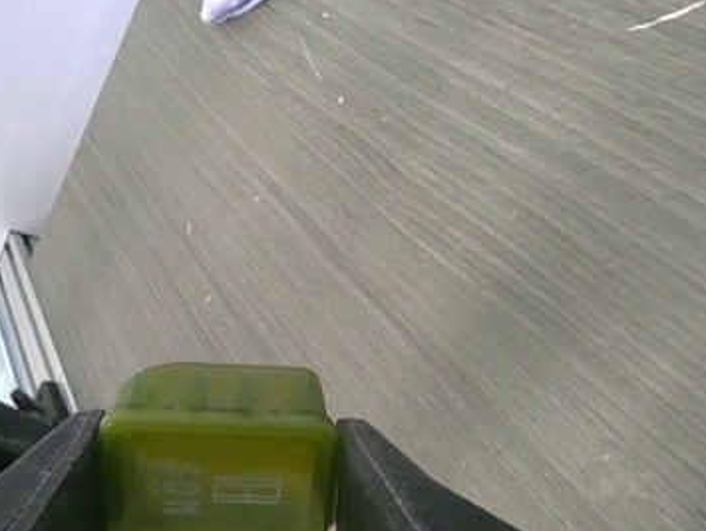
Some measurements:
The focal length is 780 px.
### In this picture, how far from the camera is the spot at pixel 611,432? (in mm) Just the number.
261

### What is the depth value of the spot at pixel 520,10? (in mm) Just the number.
330

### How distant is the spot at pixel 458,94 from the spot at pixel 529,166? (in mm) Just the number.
54

